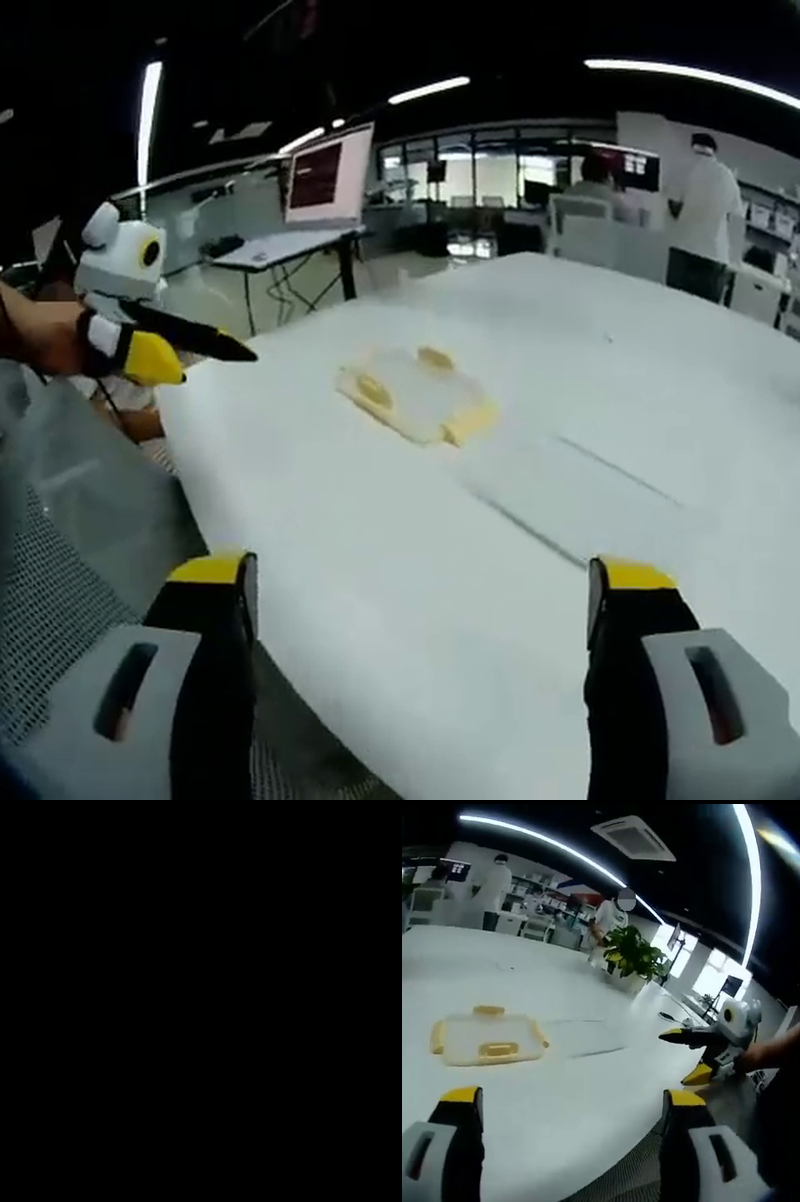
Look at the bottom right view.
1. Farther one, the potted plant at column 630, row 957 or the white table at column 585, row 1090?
Of the potted plant at column 630, row 957 and the white table at column 585, row 1090, the more distant from the viewpoint is the potted plant.
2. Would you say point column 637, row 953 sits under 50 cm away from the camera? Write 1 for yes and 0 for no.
0
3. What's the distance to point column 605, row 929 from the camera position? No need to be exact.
Point column 605, row 929 is at a depth of 169 cm.
